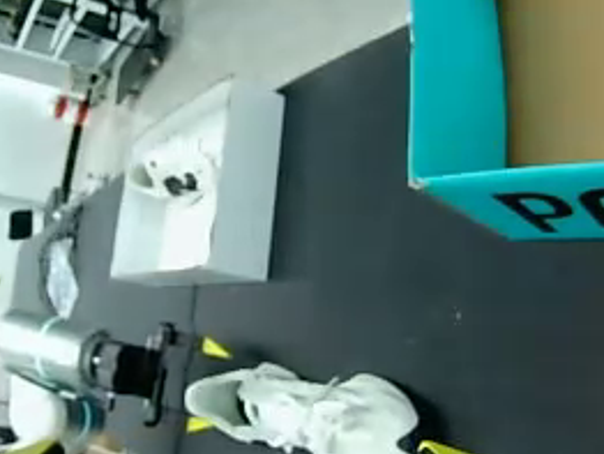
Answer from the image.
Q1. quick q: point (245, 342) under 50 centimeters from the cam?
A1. No

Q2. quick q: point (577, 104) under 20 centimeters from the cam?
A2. No

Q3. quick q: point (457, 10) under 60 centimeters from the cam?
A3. Yes

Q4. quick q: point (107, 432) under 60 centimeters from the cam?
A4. No

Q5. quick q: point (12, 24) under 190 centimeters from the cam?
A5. No

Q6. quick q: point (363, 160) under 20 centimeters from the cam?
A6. No

